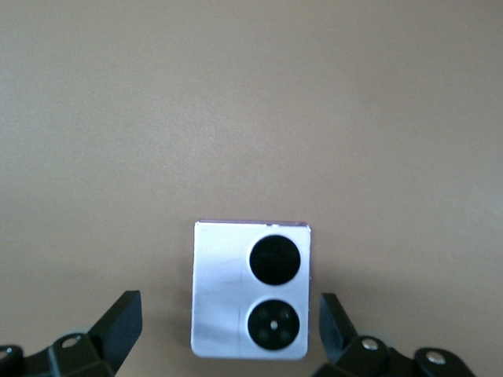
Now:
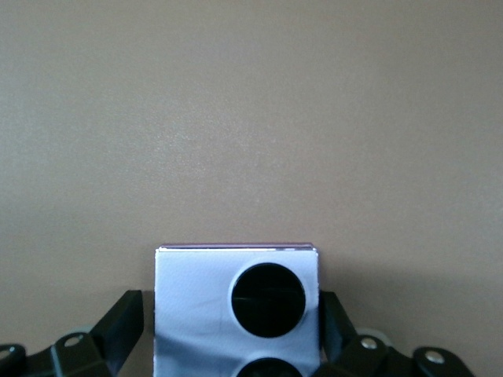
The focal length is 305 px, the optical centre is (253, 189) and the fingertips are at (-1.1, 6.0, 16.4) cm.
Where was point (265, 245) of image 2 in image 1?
[273, 222]
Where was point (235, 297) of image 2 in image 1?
[252, 258]
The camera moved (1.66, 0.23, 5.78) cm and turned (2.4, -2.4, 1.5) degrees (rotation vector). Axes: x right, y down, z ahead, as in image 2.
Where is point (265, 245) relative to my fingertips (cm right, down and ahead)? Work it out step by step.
Match in image 1: (273, 222)
Lens distortion: small
Without the rotation = (273, 222) rotated by (-2.4, 2.4, -1.5) degrees = (287, 234)
Parallax in x = 287 - 265 = 22 px
Pixels from centre = 287 - 253 = 34 px
Depth = (focal length * move right - pixels from centre * move ahead) / parallax = (305 * 1.66 - 34 * 5.78) / 22 = (506.3 - 196.52) / 22 = 309.78 / 22 = 14.1 cm
Right of the camera = (x - centre x) * depth / focal length = (265 - 253) * 14.1 / 305 = 0.6 cm
Down from the camera = (y - centre y) * depth / focal length = (245 - 189) * 14.1 / 305 = 2.6 cm
Offset = (right, down, depth) - fingertips = (0.6, 2.6, 14.1) - (-1.1, 6.0, 16.4) = (1.7, -3.4, -2.3) cm
Would closing now pinch that exact spot? no
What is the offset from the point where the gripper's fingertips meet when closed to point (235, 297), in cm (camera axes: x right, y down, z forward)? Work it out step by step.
Match in image 1: (252, 258)
Lens distortion: small
Without the rotation = (252, 258) rotated by (-2.4, 2.4, -1.5) degrees = (267, 271)
Parallax in x = 267 - 235 = 32 px
Pixels from centre = 267 - 253 = 14 px
Depth = (focal length * move right - pixels from centre * move ahead) / parallax = (305 * 1.66 - 14 * 5.78) / 32 = (506.3 - 80.92) / 32 = 425.38 / 32 = 13.3 cm
Right of the camera = (x - centre x) * depth / focal length = (235 - 253) * 13.3 / 305 = -0.8 cm
Down from the camera = (y - centre y) * depth / focal length = (297 - 189) * 13.3 / 305 = 4.7 cm
Offset = (right, down, depth) - fingertips = (-0.8, 4.7, 13.3) - (-1.1, 6.0, 16.4) = (0.3, -1.3, -3.1) cm
Would closing now pinch that exact spot? maybe
